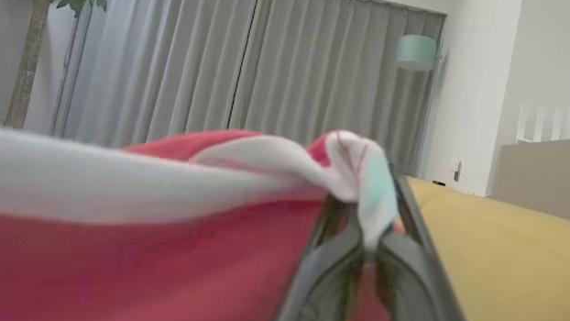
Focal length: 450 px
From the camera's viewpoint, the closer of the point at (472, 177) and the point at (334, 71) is the point at (472, 177).
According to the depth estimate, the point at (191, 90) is 3.9 m from the camera.
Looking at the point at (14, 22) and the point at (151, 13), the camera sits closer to the point at (14, 22).
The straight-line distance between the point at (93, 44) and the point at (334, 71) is 2.0 m.
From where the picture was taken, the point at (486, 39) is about 2.1 m away.
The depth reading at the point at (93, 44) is 4.0 m.
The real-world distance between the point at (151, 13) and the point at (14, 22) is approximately 1.0 m.
